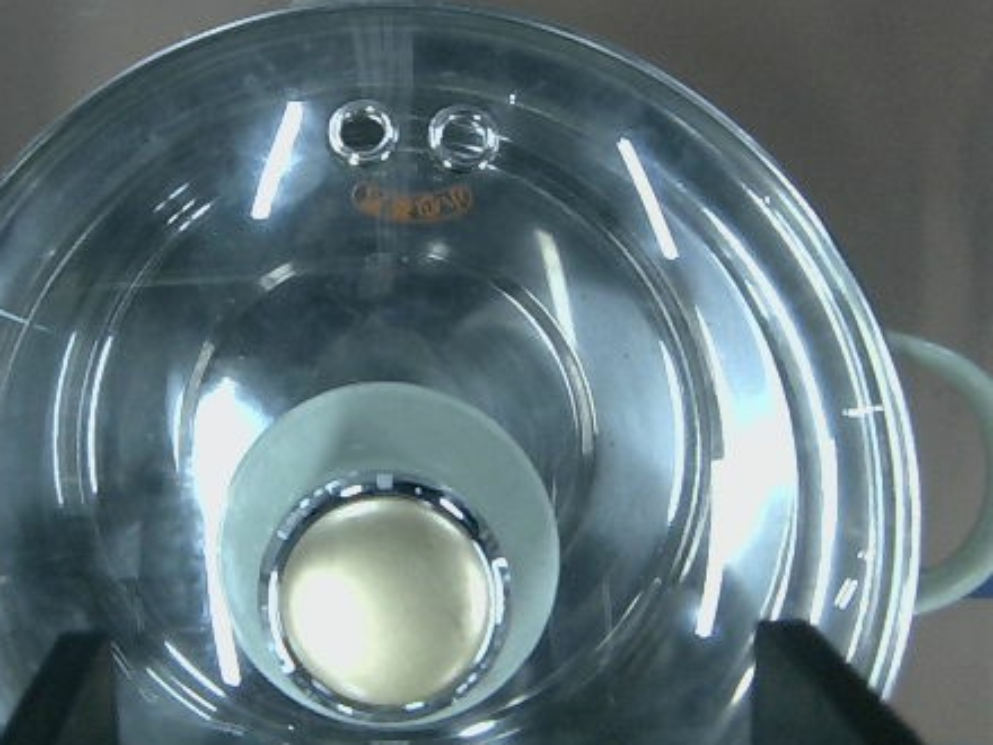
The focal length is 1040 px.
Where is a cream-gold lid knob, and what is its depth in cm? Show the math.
Position in the image: (387, 603)
Edges: (310, 525), (460, 675)
Apparent size = √((460 − 310)² + (675 − 525)²) = 212 px
Real size ≈ 3.7 cm
Distance = focal length × real size / apparent size = 1040 × 3.7 / 212 = 18.2 cm
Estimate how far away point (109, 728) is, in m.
0.144
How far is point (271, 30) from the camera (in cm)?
24.4
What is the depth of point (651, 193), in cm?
25.1
